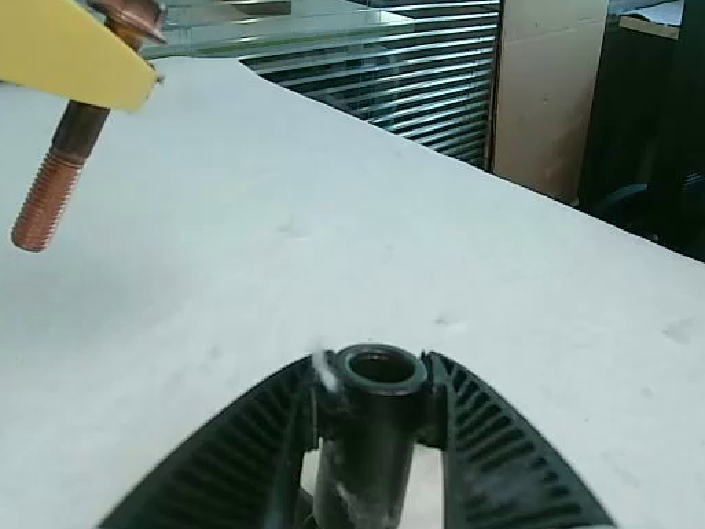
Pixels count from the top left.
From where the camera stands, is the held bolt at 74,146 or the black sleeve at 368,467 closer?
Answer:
The black sleeve
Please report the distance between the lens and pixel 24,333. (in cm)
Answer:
29.9 centimetres
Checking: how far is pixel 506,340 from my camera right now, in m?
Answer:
0.337 metres
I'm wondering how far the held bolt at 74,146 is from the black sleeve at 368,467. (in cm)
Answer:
11.6 centimetres
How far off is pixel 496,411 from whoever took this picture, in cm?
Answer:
11.2 centimetres
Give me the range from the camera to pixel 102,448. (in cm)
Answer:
25.3 centimetres
